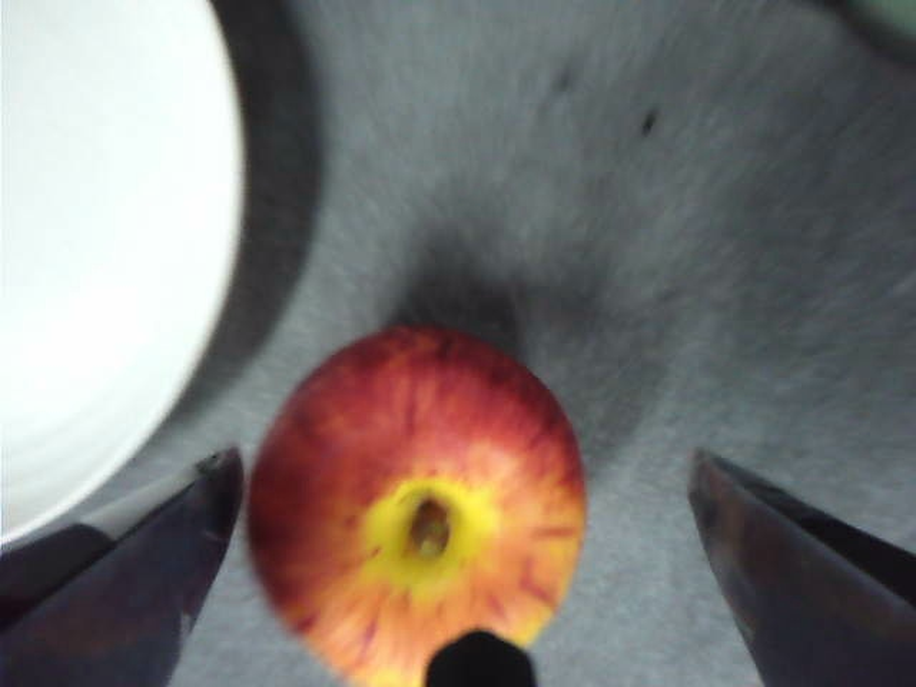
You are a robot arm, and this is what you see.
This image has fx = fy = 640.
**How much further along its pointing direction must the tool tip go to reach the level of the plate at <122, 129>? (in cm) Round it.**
6 cm

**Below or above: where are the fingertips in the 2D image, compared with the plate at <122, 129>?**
below

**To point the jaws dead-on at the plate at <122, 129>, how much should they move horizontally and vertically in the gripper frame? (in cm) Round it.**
9 cm to the left, then 6 cm up

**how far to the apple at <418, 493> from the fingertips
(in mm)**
18 mm

